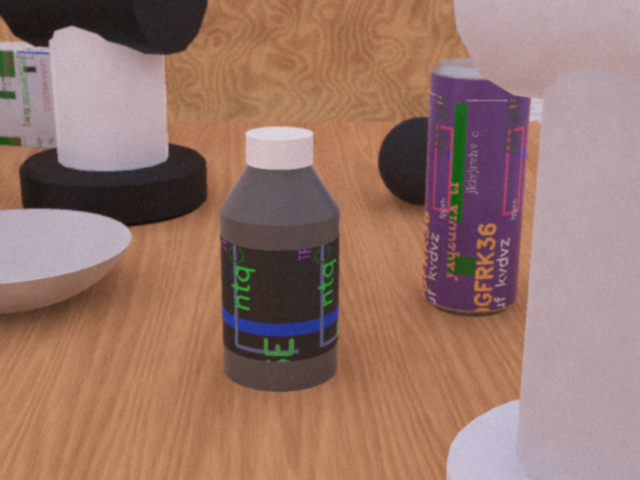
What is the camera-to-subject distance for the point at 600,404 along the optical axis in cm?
28.2

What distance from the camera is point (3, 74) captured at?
915 mm

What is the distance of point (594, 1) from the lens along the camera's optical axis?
0.808ft

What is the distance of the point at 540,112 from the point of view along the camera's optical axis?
4646 mm

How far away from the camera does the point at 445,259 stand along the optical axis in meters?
0.522

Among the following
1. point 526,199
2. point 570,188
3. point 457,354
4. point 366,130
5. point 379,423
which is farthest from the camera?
point 366,130

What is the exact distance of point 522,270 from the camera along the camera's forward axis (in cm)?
60.3

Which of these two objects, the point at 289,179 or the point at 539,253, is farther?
the point at 289,179

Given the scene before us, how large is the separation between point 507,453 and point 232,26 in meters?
0.872

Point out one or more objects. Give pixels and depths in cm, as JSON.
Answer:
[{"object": "bottle", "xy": [280, 267], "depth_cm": 42.4}]

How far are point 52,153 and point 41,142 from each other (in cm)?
18.9

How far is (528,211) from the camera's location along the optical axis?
2.394 ft

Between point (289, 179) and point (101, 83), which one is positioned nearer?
point (289, 179)

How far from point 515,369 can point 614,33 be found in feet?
0.819

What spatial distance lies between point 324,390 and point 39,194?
0.329 meters

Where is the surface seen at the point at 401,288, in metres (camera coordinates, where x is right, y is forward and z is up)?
(0.048, 0.571, -0.028)

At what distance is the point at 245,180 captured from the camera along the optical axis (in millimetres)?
431

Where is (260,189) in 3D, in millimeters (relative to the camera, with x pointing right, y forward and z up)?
(-26, 424, 22)
